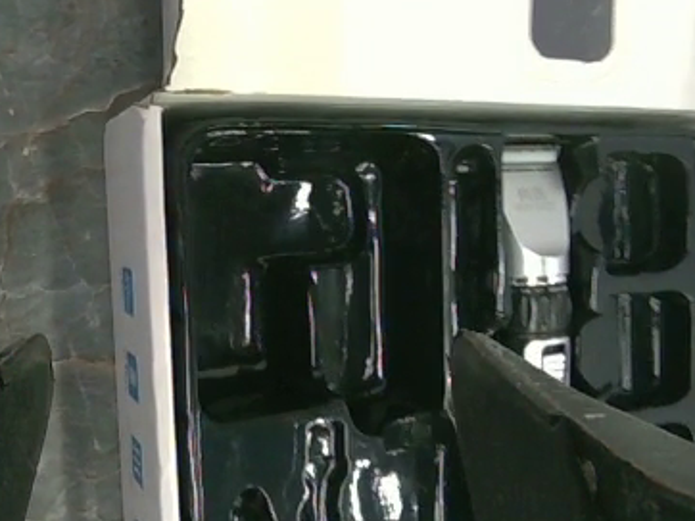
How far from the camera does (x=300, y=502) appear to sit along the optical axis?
0.847 ft

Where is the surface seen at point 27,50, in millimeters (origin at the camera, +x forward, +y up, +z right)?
(254, 74, -113)

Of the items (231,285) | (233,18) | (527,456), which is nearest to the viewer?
(527,456)

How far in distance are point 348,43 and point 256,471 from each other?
0.474 ft

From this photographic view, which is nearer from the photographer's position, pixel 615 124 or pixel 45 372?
pixel 45 372

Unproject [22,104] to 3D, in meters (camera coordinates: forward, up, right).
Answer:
(0.253, 0.055, -0.115)

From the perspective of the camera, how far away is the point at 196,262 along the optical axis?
27.8 cm

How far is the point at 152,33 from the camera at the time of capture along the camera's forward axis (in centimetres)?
27.7

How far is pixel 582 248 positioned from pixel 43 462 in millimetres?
234

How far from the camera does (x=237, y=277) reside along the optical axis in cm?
28.7

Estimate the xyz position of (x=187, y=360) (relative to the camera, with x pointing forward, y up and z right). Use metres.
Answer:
(0.232, -0.031, -0.050)

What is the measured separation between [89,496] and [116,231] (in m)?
0.101

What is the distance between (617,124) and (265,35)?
0.179 m

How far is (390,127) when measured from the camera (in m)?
0.270

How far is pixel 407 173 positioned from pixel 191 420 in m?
0.126

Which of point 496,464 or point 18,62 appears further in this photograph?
point 18,62

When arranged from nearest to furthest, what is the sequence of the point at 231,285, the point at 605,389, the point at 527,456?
the point at 527,456
the point at 231,285
the point at 605,389

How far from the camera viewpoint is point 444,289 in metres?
0.290

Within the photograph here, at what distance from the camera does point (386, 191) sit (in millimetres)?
306

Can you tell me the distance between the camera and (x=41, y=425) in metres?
0.136

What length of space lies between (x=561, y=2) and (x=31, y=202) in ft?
0.695

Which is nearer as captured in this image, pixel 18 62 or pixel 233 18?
pixel 233 18

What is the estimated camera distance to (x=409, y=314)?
302 millimetres
